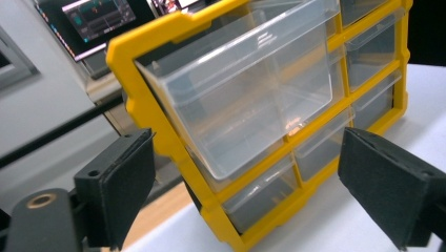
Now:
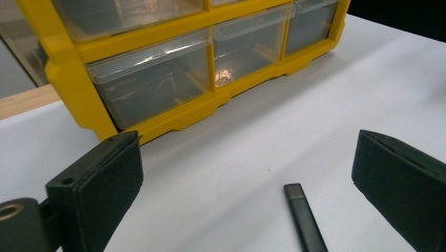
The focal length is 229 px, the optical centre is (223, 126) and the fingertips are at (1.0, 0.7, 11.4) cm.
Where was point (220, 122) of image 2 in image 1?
[313, 212]
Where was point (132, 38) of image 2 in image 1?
[244, 179]
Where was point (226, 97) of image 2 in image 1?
[313, 189]
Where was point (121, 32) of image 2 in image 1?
[237, 177]
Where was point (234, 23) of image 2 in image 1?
[308, 142]
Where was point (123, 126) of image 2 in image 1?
[242, 230]
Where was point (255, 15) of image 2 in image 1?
[321, 129]
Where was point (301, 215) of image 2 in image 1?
out of view
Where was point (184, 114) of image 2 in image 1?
[283, 213]
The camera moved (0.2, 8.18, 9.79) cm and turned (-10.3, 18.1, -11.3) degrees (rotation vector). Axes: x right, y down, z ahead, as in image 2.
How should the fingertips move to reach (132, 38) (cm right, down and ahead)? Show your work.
In image 1: (244, 179)
Lens distortion: small
Corrected for the turn = (244, 179) rotated by (10.3, -18.1, 11.3) degrees = (165, 134)
Shift in y = 134 - 38 = 96 px
Pixels from centre = 134 - 126 = 8 px
Depth = (focal length · move down - pixels from centre · move ahead) / shift = (229 · 8.18 - 8 · 9.79) / 96 = (1873.22 - 78.32) / 96 = 1794.9 / 96 = 18.7 cm
Right of the camera = (x - centre x) · depth / focal length = (132 - 223) · 18.7 / 229 = -7.4 cm
Down from the camera = (y - centre y) · depth / focal length = (38 - 126) · 18.7 / 229 = -7.2 cm
From the fingertips = (right, down, depth) - fingertips = (-7.4, -7.2, 18.7) - (1.0, 0.7, 11.4) = (-8.4, -7.9, 7.3) cm
Between the fingers? no
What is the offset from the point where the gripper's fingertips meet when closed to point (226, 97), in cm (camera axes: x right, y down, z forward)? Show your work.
In image 1: (313, 189)
Lens distortion: small
Corrected for the turn = (313, 189) rotated by (10.3, -18.1, 11.3) degrees = (226, 152)
Shift in y = 152 - 97 = 55 px
Pixels from centre = 152 - 126 = 26 px
Depth = (focal length · move down - pixels from centre · move ahead) / shift = (229 · 8.18 - 26 · 9.79) / 55 = (1873.22 - 254.54) / 55 = 1618.68 / 55 = 29.4 cm
Right of the camera = (x - centre x) · depth / focal length = (226 - 223) · 29.4 / 229 = 0.4 cm
Down from the camera = (y - centre y) · depth / focal length = (97 - 126) · 29.4 / 229 = -3.7 cm
From the fingertips = (right, down, depth) - fingertips = (0.4, -3.7, 29.4) - (1.0, 0.7, 11.4) = (-0.6, -4.4, 18.0) cm
Between the fingers? no
